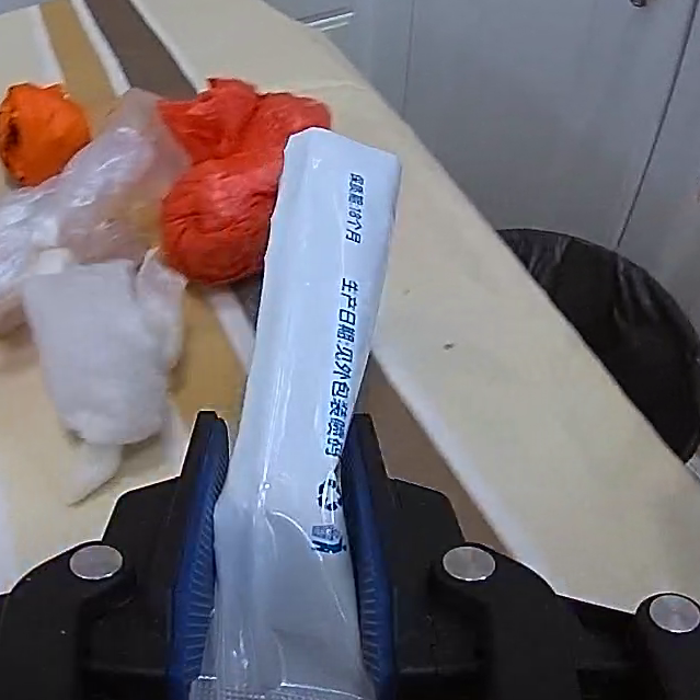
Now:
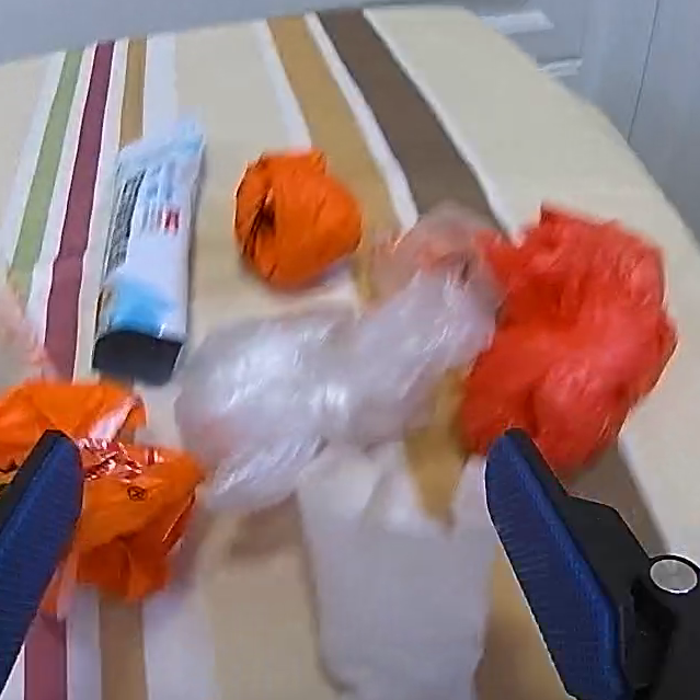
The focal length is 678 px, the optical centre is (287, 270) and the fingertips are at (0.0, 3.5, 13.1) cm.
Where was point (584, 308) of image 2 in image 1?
[244, 145]
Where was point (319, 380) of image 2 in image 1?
[37, 215]
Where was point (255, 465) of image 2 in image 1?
out of view
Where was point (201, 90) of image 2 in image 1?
out of view
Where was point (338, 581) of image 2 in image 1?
[50, 333]
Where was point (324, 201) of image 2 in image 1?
[56, 111]
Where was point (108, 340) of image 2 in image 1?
out of view
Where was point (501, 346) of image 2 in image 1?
[182, 184]
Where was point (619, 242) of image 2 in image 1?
[286, 102]
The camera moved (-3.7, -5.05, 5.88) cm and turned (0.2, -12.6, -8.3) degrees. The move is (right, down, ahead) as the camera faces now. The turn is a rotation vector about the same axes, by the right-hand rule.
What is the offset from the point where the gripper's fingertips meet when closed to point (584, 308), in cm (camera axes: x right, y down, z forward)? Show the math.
In image 1: (244, 145)
Lens distortion: too large to triangulate
Estimated depth ≈ 16.5 cm
Right of the camera ≈ 7.7 cm
Down from the camera ≈ 1.0 cm
From the fingertips = (right, down, depth) - fingertips = (7.7, 1.0, 16.5) - (0.0, 3.5, 13.1) = (7.7, -2.5, 3.4) cm
Between the fingers? no
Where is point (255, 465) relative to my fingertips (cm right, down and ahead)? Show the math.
In image 1: out of view, so can't triangulate
Estimated depth ≈ 14.3 cm
Right of the camera = (x - centre x) × depth / focal length = (255 - 287) × 14.3 / 678 = -0.7 cm
Down from the camera = (y - centre y) × depth / focal length = (465 - 270) × 14.3 / 678 = 4.1 cm
From the fingertips = (right, down, depth) - fingertips = (-0.7, 4.1, 14.3) - (0.0, 3.5, 13.1) = (-0.7, 0.6, 1.2) cm
Between the fingers? maybe
